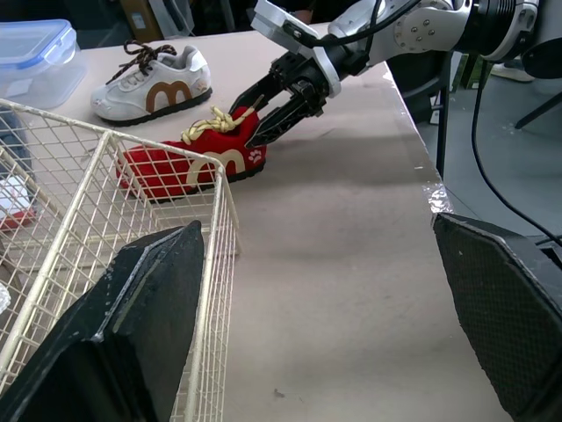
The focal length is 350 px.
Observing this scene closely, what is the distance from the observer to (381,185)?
0.350 metres

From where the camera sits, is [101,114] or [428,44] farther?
[101,114]

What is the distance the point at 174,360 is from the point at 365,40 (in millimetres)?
322

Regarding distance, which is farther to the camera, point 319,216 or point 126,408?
point 319,216

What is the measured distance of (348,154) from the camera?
15.09 inches

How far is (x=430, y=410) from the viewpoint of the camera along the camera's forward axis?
0.217 meters

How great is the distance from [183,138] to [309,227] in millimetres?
147

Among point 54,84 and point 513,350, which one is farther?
point 54,84

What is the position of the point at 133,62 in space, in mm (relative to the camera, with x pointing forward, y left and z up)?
(424, 183, 176)

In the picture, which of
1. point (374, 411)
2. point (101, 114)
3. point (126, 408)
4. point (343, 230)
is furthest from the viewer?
point (101, 114)

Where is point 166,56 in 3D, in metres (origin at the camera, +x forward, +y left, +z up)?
(0.435, 0.146, 0.189)

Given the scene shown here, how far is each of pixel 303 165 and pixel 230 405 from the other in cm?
23.9

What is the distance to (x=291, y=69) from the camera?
0.323 m

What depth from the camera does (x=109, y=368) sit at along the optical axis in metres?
0.057

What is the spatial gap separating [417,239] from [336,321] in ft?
0.349

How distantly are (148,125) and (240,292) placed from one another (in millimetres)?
285

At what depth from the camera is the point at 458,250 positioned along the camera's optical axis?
0.288ft

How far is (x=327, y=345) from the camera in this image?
0.250 metres

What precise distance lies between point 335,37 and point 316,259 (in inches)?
7.87

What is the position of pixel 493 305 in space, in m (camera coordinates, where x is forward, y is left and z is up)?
(0.073, -0.045, -0.021)

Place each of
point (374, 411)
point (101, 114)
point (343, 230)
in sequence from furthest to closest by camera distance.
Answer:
point (101, 114), point (343, 230), point (374, 411)

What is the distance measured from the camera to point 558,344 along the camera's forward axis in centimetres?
5.6

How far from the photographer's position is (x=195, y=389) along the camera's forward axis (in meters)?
0.149
